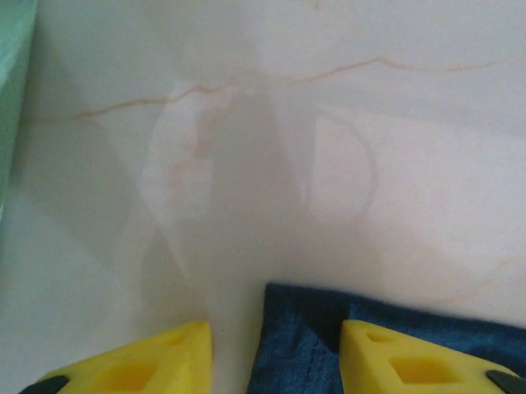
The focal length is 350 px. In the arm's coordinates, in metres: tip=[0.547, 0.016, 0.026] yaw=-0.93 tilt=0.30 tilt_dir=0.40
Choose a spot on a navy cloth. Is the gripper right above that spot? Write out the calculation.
Navy cloth: pixel (296, 382)
Where the gripper would land: (275, 338)
Error right in the picture: about 0.006 m
Error up in the picture: about -0.014 m
Picture right, in the arm's axes = (cos(yaw), sin(yaw)) = (cos(-0.93), sin(-0.93)) = (0.598, -0.802)
Picture up, in the arm's axes = (-sin(yaw), cos(yaw)) = (0.802, 0.598)
Move = error right * picture right + error up * picture up = 0.006 * (0.598, -0.802) + (-0.014) * (0.802, 0.598) = (-0.008, -0.013) m
New position = tip + move = (0.547, 0.016) + (-0.008, -0.013) = (0.539, 0.003) m
Length of the move = sqrt((-0.008)^2 + (-0.013)^2) = 0.015 m
Lined up (within 0.02 m)? 0.015 < 0.02, so yes
